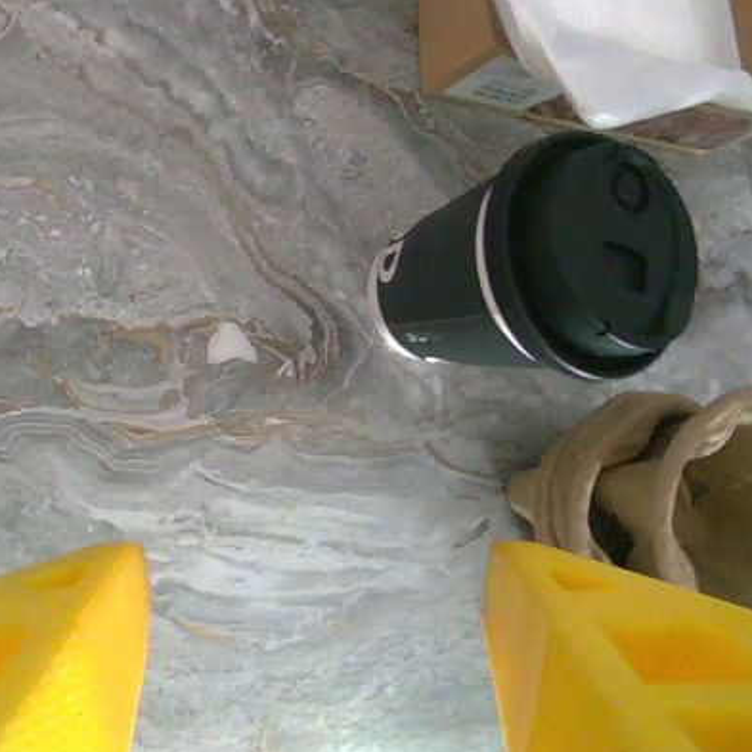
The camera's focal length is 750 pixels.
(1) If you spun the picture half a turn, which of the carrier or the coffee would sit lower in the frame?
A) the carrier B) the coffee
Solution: B
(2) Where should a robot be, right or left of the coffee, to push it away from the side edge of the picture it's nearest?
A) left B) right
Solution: B
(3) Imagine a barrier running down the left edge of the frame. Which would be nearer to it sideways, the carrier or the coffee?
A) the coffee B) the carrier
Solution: A
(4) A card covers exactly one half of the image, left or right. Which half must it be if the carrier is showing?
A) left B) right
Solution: A
